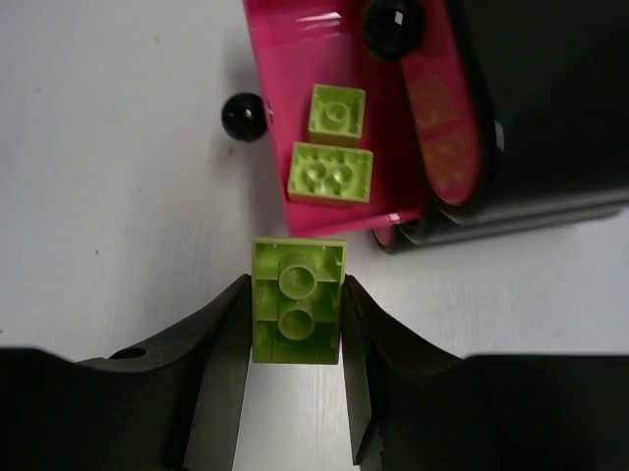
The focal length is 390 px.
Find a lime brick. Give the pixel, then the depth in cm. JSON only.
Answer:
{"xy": [297, 294], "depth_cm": 13.9}

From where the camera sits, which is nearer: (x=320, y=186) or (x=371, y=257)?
(x=320, y=186)

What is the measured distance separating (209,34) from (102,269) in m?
0.22

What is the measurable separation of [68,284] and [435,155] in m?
0.28

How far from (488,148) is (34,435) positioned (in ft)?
0.51

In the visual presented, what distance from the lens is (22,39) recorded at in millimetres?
319

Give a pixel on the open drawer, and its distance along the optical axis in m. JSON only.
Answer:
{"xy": [280, 98], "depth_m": 0.246}

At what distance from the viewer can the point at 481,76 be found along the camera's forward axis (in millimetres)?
148

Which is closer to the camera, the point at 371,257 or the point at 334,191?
the point at 334,191

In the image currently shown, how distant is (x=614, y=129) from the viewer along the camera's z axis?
15.5 cm

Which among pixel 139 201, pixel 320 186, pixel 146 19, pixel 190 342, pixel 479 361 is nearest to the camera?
pixel 479 361

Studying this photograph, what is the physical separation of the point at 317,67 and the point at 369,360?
0.22 m

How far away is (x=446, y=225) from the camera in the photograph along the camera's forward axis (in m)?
0.22

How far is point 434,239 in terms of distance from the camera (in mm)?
231

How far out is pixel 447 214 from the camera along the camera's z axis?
18.6 centimetres

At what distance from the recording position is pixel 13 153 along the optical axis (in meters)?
0.30

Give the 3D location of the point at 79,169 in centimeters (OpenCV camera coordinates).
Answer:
(-18.9, -5.8, 30.6)

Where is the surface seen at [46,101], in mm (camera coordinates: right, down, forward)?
(-220, -115, 312)

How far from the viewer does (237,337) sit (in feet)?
0.35
